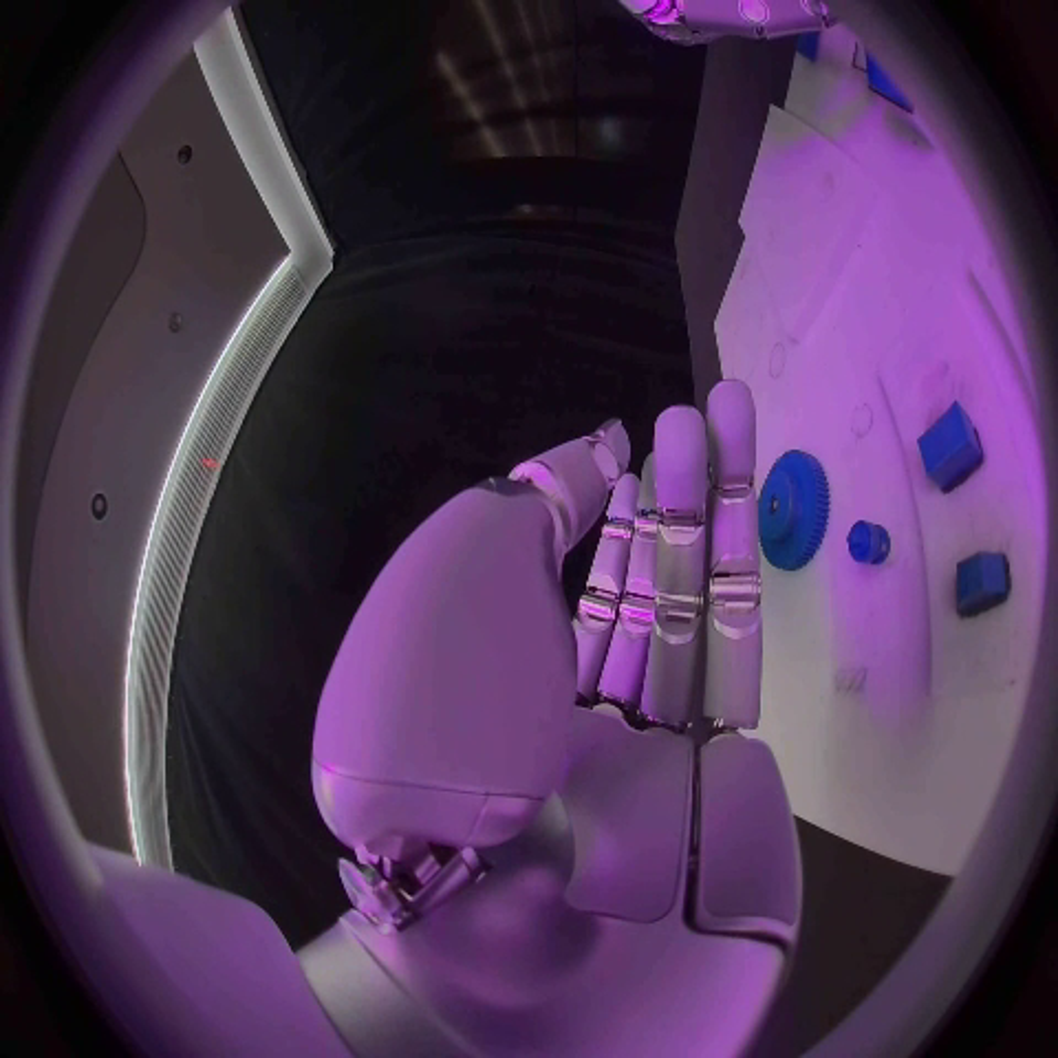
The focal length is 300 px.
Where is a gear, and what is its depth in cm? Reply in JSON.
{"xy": [792, 508], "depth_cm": 12.6}
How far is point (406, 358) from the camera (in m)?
0.83
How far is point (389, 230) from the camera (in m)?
1.03
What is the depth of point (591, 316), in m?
0.81
